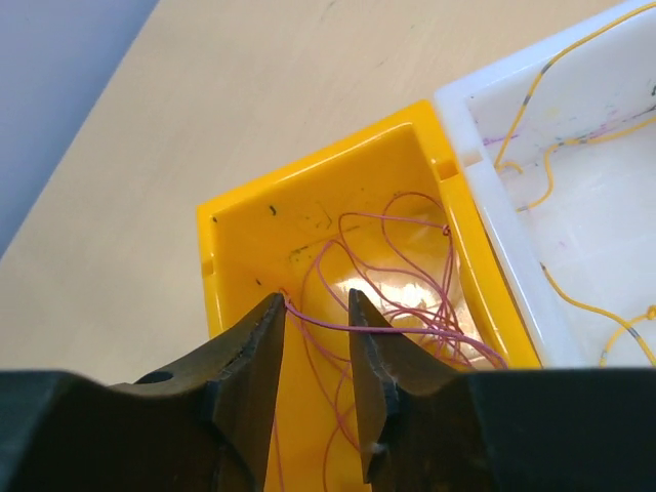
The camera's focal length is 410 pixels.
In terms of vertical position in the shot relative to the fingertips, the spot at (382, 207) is further up.
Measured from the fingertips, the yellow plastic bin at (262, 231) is 8cm away.
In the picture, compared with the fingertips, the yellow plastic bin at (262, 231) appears higher.
